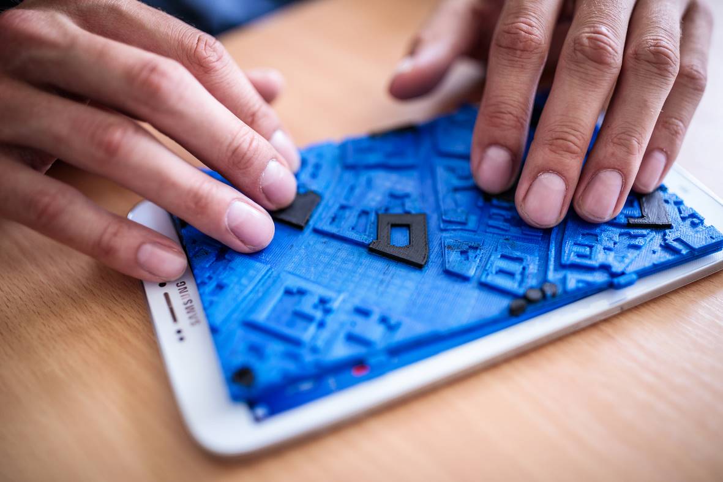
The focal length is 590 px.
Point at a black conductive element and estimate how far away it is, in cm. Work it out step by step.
Position in the image: (415, 239)
Edge pixels: (376, 227), (428, 250)
Apparent span = sqrt((428 - 376)^2 + (250 - 227)^2) = 57 px
True span ≈ 1.7 cm
Depth = focal length * true span / apparent span = 590 * 1.7 / 57 = 17.6 cm
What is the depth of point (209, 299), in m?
0.162
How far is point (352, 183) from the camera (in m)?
0.200
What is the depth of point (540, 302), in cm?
16.0
